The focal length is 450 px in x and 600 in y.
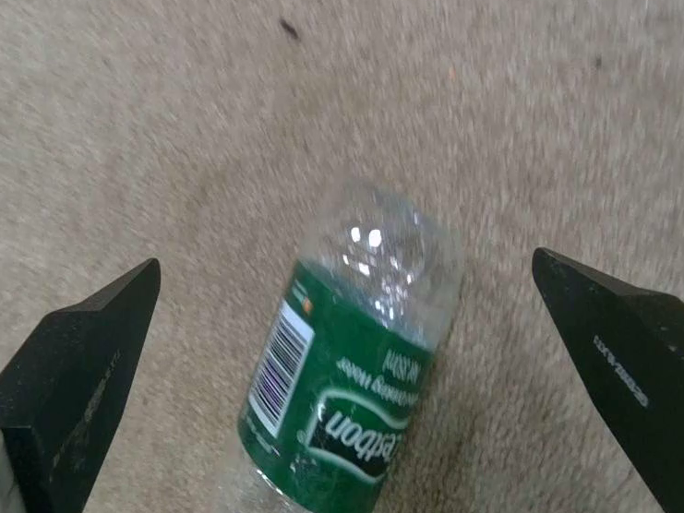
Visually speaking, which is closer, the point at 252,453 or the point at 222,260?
the point at 252,453

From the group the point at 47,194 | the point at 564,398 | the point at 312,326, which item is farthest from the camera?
the point at 47,194

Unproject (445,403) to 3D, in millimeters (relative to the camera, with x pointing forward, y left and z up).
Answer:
(203, -46, -49)

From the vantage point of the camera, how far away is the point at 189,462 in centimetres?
22.2

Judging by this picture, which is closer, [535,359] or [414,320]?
[414,320]

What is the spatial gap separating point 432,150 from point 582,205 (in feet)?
0.221

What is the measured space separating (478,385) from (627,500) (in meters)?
0.064

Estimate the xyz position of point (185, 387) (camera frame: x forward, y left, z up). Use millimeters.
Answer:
(227, 82, -51)

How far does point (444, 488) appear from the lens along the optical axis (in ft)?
0.653

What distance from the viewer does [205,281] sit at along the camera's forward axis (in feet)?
0.763

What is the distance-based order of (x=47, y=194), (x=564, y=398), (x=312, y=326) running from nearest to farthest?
(x=312, y=326)
(x=564, y=398)
(x=47, y=194)

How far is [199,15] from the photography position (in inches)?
9.94

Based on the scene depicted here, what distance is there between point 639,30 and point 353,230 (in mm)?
153

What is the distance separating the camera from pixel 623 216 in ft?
0.655

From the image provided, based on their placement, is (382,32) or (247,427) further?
(382,32)

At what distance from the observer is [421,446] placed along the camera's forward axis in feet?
0.665

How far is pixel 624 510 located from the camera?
0.186 metres

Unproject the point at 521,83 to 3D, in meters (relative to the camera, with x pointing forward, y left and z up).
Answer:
(0.215, -0.083, 0.061)

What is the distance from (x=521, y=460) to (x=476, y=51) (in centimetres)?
14.2

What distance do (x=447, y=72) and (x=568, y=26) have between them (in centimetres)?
5.5

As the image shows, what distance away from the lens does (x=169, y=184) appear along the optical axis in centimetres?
24.4

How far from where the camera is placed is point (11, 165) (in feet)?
0.869

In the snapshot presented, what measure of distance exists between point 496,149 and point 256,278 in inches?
4.93
